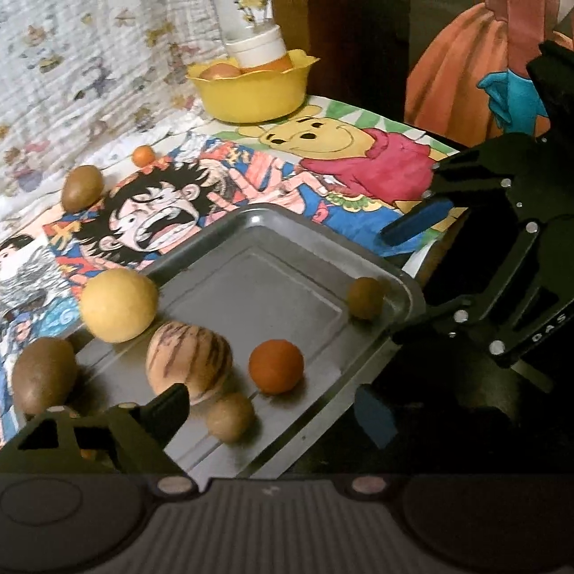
Which is farther out, the yellow bowl or the striped fruit at column 189, row 363?
the yellow bowl
Could you work out the distance between the striped fruit at column 189, row 363 and the small tan fruit at column 231, row 417?
0.04 meters
From this vantage point, how far off is the yellow round fruit at column 119, row 305?
0.22 meters
The tiny orange fruit at column 144, row 155 or the metal tray, farther from camera?
the tiny orange fruit
